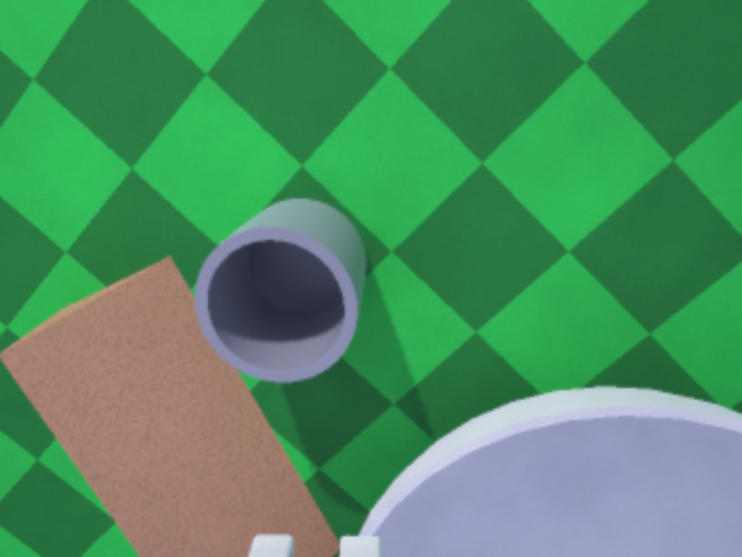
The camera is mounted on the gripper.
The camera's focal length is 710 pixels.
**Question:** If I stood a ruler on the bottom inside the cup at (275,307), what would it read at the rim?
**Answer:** approximately 1.7 inches

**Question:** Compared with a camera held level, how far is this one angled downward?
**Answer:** approximately 71°

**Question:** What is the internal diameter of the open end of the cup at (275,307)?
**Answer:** approximately 1.6 inches

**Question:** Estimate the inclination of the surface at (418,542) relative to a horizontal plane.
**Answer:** approximately 44°

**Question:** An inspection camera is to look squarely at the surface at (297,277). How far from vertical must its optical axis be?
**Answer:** approximately 0°

